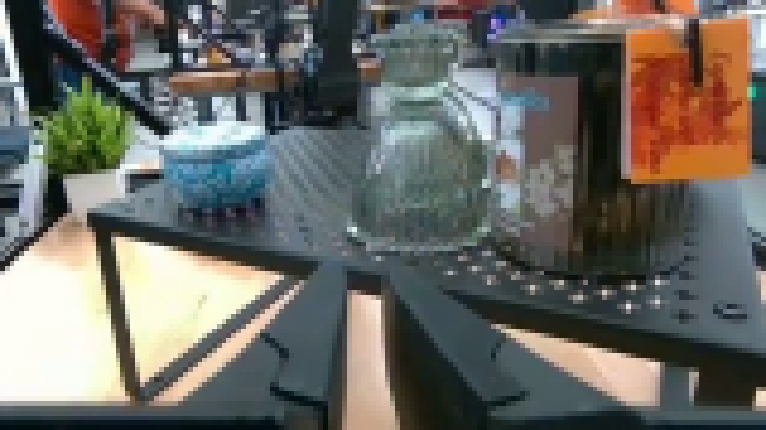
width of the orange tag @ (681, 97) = 4 centimetres
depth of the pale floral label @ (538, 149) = 21 centimetres
